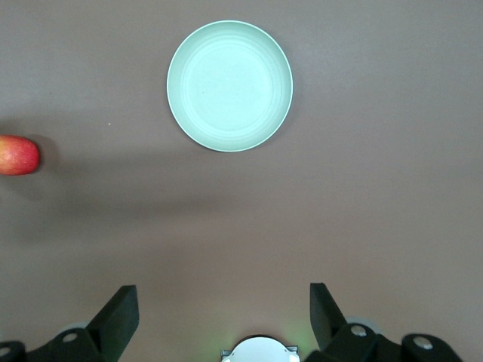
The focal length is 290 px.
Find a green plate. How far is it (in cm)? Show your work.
Pixel: (230, 83)
Edges: (229, 20), (229, 151)
Size in the image = 151 - 20 = 131 px
Real size ≈ 22.5 cm
Distance from the camera = focal length * real size / size in the image = 290 * 22.5 / 131 = 49.8 cm
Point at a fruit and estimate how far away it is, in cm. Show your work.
Pixel: (19, 152)
Edges: (19, 136), (19, 174)
Size in the image = 174 - 136 = 38 px
Real size ≈ 6.9 cm
Distance from the camera = focal length * real size / size in the image = 290 * 6.9 / 38 = 52.7 cm
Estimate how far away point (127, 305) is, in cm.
13.6
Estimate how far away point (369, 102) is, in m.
0.548
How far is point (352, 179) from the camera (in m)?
0.587
